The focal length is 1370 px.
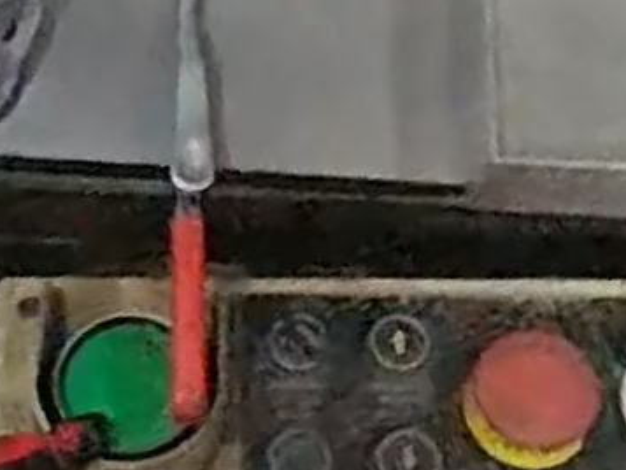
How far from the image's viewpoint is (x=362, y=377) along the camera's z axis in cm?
68.1

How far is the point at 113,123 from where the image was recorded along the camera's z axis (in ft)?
2.449

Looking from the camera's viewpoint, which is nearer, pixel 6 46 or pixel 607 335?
pixel 6 46

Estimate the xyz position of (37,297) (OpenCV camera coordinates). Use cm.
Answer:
(-14.2, 3.2, 69.8)

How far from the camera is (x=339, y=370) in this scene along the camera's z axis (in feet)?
2.239

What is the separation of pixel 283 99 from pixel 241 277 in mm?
97

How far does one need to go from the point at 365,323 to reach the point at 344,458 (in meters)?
0.075

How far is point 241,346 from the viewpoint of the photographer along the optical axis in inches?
27.05

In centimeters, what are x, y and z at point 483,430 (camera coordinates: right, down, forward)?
(8.0, 9.2, 66.7)

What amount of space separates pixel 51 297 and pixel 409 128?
0.677 ft

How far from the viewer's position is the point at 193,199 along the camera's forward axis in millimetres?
608

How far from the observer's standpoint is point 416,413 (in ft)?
2.197

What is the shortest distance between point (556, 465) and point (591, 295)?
0.328 feet

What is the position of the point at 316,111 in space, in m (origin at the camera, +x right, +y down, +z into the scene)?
(0.002, -0.065, 0.721)

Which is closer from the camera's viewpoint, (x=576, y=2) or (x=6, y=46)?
(x=6, y=46)

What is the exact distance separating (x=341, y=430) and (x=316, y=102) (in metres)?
0.173

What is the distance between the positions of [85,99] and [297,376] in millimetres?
195

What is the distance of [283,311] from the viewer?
2.301 feet

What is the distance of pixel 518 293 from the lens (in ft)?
2.372

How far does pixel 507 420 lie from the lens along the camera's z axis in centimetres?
66.6
